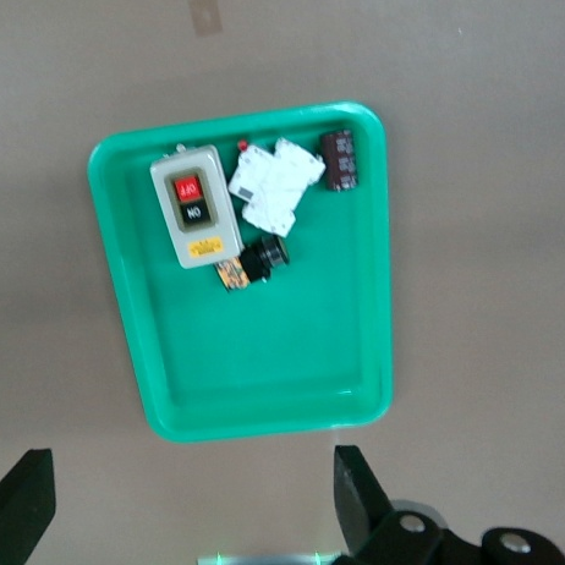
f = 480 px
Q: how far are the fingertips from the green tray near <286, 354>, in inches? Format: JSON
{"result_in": 14.1}

